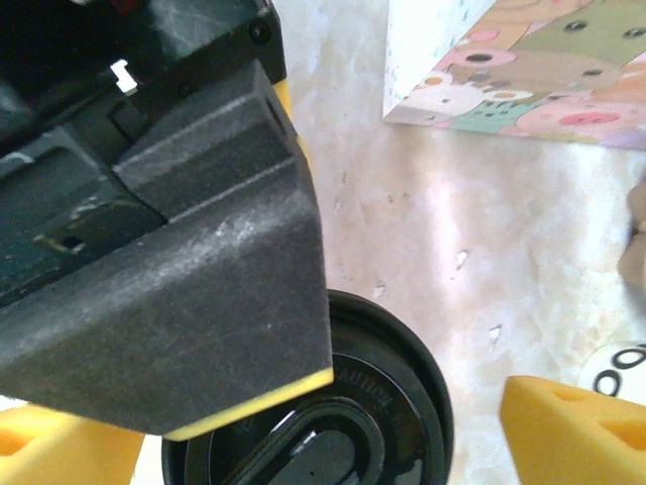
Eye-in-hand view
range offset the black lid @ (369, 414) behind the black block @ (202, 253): 6 cm.
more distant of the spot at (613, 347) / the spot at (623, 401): The spot at (613, 347).
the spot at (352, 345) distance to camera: 12 cm.
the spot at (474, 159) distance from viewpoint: 24 cm.
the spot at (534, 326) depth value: 24 cm.
